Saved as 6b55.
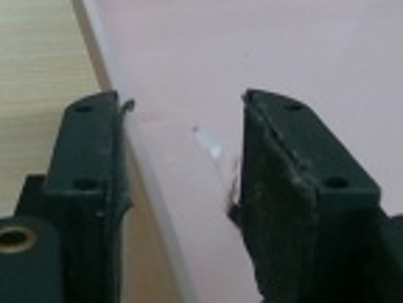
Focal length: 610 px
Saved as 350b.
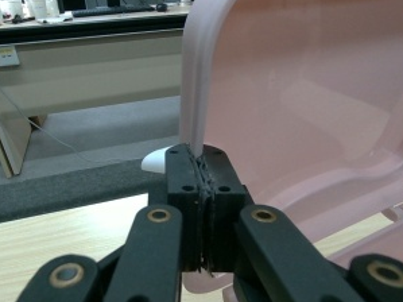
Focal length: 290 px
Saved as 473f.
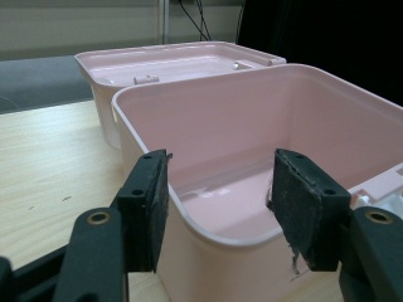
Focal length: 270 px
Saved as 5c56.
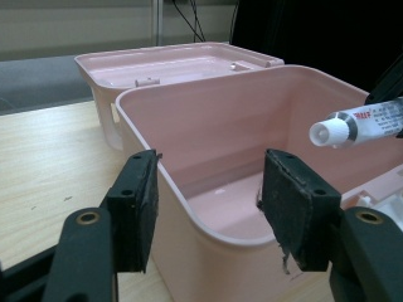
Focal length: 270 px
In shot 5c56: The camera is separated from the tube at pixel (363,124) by 0.16 metres.
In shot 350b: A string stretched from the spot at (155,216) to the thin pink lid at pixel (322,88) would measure 0.17 metres.
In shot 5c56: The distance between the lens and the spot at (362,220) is 0.06 metres.
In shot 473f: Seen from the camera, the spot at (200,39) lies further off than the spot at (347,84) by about 1.45 metres.
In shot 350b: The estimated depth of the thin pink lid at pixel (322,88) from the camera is 0.20 metres.
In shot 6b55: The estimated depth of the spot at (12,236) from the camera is 0.07 metres.
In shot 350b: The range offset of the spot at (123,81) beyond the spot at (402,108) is 1.21 metres.
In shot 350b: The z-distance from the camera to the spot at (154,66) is 1.47 metres.
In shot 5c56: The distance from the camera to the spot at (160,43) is 1.62 metres.
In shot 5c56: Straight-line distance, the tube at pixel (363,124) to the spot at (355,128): 0.01 metres.
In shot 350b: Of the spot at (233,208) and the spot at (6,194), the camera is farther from the spot at (6,194).
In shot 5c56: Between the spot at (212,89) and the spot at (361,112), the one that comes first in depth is the spot at (361,112).
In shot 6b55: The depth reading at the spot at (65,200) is 0.07 metres.
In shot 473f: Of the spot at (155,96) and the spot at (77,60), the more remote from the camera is the spot at (77,60).
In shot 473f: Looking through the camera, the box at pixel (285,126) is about 0.33 metres away.
